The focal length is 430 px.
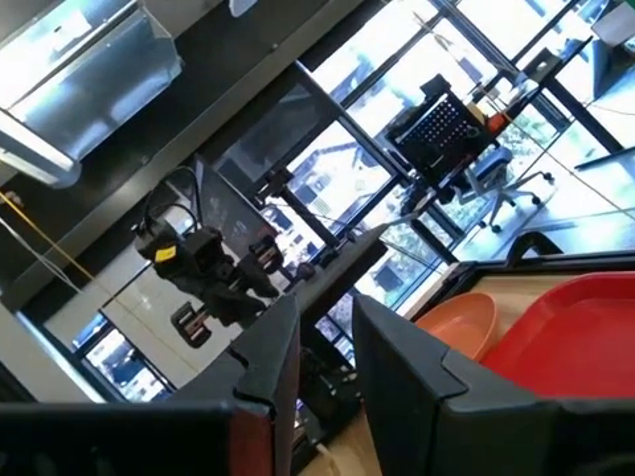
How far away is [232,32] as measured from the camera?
3134 mm

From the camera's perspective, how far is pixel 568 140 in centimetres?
357.2

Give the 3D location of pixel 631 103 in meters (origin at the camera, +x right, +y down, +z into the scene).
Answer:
(2.365, -1.014, 3.387)

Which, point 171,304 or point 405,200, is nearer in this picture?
point 405,200

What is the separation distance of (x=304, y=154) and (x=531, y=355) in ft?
9.448

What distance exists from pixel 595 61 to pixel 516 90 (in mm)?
1078

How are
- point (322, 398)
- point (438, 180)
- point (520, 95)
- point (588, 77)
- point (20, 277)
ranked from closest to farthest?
point (322, 398) → point (438, 180) → point (20, 277) → point (520, 95) → point (588, 77)

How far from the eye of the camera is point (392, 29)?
11.422 ft

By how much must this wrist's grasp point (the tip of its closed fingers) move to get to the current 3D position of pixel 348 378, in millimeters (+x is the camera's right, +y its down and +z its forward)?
(53, 242, 690)

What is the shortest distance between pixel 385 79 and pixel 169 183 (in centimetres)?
187.2

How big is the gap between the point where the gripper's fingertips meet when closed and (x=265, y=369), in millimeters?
45

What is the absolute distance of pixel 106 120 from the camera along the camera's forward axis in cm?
242.3

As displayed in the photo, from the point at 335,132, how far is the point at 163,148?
1291 mm

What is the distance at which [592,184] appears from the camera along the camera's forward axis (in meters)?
3.005

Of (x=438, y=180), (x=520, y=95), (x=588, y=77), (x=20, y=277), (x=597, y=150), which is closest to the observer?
(x=438, y=180)

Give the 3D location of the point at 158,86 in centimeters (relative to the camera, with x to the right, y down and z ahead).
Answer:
(-98.1, -93.1, 257.6)

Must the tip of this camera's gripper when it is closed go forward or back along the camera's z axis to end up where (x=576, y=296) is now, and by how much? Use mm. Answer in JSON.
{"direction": "forward", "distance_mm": 416}

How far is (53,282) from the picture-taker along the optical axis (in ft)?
9.414

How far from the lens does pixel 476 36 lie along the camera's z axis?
139.02 inches

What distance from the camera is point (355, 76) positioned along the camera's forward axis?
11.221 ft

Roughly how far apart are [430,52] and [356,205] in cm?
142.1

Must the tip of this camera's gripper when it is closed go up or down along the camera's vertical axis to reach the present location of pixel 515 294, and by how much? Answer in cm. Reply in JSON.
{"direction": "down", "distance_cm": 6.6}

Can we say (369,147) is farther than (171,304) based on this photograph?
Yes

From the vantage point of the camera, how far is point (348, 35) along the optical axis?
3405 mm

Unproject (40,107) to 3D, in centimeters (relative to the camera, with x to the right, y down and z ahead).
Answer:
(-136.6, -64.2, 201.6)

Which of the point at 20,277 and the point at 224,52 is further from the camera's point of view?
the point at 224,52

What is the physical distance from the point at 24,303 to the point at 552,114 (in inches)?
164.53
